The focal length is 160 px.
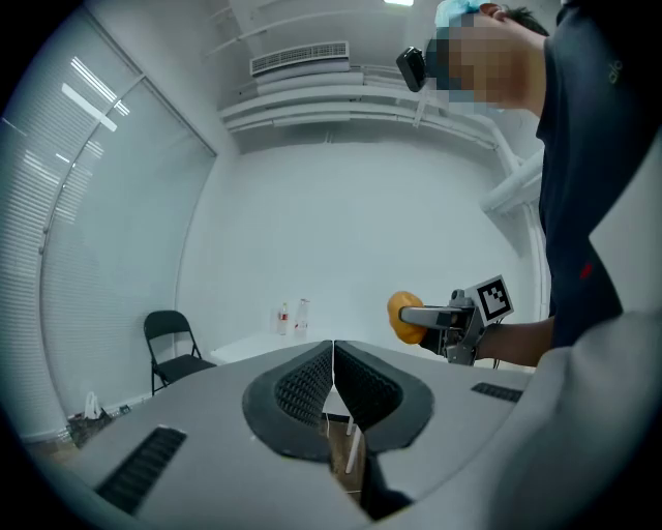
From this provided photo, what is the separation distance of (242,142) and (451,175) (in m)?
2.593

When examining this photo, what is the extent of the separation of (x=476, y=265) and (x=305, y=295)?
1514 millimetres

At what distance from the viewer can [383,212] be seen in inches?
50.16

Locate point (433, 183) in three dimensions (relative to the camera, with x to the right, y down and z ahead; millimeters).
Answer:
(1007, -798, 1285)

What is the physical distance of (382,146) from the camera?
4.683ft

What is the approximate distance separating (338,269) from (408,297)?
96.1 centimetres

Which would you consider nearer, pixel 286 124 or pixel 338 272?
pixel 338 272

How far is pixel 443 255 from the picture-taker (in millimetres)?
1152

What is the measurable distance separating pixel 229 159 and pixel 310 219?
4.562 feet

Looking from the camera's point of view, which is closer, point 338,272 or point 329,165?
point 338,272

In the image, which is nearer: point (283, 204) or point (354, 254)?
point (354, 254)

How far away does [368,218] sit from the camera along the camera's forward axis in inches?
50.23

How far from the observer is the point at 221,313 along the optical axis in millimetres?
1255

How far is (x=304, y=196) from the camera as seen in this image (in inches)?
54.53

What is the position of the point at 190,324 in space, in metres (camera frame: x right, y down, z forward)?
(-1.415, 0.606, 1.187)

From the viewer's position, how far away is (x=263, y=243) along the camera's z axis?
1.337 m

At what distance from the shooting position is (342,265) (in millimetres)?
1223

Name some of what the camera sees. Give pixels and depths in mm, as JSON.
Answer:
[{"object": "orange", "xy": [400, 302], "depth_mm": 260}]
